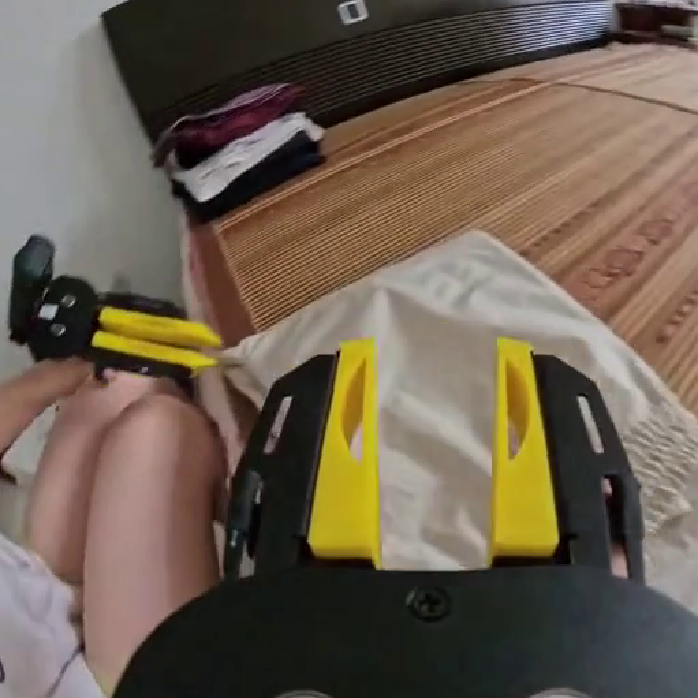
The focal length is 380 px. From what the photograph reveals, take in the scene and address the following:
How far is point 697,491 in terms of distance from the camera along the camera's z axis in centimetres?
36.5

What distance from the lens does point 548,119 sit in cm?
125.9

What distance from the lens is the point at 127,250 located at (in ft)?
7.90

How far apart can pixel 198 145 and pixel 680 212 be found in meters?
1.61

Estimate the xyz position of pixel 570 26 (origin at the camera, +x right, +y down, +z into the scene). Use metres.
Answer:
(1.838, -2.849, 2.237)

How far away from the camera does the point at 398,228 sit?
1.05 meters

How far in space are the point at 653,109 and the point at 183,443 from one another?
2.07 m

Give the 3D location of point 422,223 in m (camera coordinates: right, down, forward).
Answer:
(0.203, -0.352, 1.032)

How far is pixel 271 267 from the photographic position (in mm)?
1121

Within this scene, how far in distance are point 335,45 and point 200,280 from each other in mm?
1808

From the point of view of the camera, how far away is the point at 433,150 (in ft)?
4.38

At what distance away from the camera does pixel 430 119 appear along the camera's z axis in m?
1.56

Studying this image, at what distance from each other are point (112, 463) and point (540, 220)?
3.860 ft

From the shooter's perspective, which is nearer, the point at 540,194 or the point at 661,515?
the point at 661,515

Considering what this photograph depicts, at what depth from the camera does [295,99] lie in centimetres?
139.3

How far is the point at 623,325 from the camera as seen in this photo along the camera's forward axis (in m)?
0.60

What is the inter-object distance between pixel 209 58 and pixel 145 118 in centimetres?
49.6

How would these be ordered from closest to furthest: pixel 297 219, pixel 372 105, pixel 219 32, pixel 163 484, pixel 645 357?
pixel 645 357 < pixel 163 484 < pixel 297 219 < pixel 219 32 < pixel 372 105

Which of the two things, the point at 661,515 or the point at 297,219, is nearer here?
the point at 661,515

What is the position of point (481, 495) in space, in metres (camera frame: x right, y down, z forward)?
(0.162, 0.191, 0.458)

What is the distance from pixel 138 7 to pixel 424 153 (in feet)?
6.17

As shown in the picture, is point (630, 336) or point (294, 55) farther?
point (294, 55)

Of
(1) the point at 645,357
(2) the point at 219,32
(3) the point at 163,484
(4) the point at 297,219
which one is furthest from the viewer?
(2) the point at 219,32
